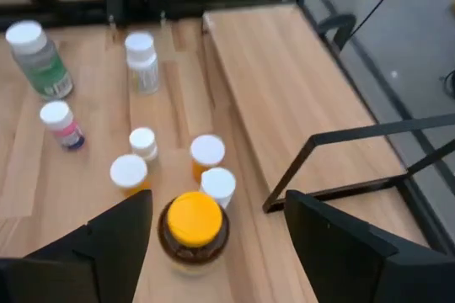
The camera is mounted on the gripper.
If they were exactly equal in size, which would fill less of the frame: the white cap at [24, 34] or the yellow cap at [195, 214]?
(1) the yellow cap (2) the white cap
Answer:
2
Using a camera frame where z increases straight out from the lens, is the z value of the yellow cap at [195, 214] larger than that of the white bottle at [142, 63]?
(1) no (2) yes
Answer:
1
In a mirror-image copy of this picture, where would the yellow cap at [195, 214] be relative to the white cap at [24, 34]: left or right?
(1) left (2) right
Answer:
1
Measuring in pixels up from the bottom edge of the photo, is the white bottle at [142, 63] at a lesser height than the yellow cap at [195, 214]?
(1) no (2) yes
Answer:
1
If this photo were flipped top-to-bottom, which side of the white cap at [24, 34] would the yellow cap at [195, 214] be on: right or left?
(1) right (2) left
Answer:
1
